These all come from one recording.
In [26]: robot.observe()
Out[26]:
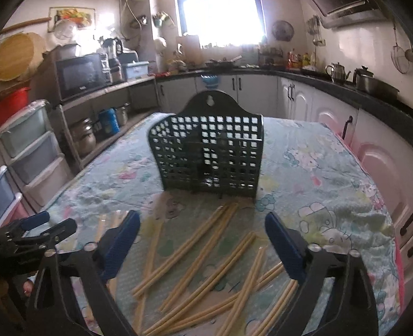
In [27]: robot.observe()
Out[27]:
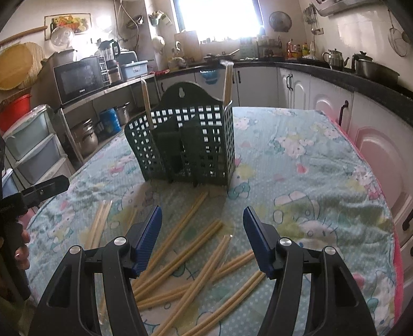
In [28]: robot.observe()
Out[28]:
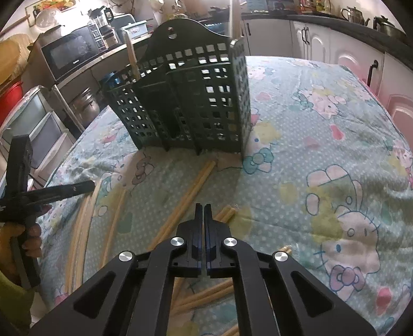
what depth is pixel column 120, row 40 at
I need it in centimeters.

86.8 centimeters.

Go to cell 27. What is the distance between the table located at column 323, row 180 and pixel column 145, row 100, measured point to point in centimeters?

37.1 centimeters.

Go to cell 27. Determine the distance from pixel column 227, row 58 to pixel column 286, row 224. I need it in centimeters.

170.1 centimeters.

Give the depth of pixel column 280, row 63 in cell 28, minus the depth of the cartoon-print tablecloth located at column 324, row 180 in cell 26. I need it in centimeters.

7.9 centimeters.

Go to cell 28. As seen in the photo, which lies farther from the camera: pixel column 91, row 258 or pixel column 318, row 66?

Pixel column 318, row 66.

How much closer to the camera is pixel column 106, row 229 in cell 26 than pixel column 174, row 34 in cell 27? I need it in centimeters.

138.7 centimeters.

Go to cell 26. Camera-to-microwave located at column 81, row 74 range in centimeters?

66.2 centimeters.

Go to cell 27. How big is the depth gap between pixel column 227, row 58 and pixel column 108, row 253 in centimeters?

133.8 centimeters.

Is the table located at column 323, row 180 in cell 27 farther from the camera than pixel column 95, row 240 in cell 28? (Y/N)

Y.

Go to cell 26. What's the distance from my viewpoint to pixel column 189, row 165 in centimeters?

26.8 centimeters.

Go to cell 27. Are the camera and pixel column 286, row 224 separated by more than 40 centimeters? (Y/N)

N.

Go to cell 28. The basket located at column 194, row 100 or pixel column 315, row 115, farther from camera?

Pixel column 315, row 115.

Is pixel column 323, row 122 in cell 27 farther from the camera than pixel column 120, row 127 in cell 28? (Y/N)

Y.

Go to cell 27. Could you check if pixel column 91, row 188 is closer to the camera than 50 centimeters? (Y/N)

Y.

